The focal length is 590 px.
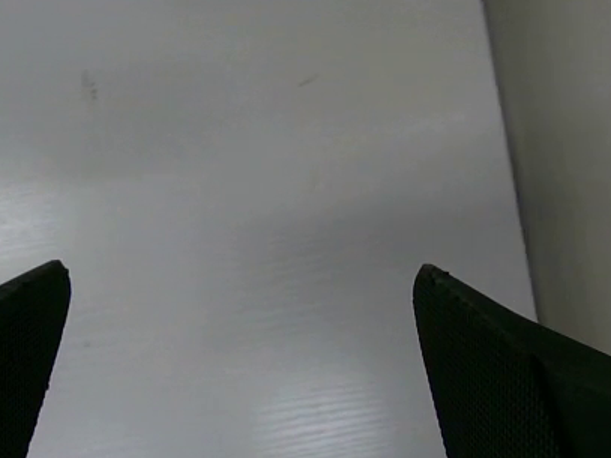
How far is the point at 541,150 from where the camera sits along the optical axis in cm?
35.9

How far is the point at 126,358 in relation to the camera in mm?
316

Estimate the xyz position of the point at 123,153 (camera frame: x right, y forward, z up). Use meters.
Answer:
(-0.098, 0.311, 0.041)

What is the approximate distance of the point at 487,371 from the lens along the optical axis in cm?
10.4

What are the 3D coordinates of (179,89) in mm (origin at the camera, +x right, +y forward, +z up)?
(-69, 315, 76)

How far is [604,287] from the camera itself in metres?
0.347

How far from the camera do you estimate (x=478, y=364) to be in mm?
108

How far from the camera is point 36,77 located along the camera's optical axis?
0.983ft

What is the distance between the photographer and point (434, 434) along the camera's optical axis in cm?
35.3

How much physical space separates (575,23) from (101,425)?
1.101 ft

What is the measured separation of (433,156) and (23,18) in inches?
9.39

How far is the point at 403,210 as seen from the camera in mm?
343

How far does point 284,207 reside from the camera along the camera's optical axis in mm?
329

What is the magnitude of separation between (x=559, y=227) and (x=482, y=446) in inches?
11.22

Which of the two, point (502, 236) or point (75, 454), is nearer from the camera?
point (75, 454)

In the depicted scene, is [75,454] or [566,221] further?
[566,221]

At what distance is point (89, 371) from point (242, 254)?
10.4cm

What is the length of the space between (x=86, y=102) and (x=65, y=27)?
4.2 cm

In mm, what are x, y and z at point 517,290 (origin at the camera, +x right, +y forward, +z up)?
(124, 358, -36)

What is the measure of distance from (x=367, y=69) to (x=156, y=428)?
9.11 inches

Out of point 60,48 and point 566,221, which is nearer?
point 60,48
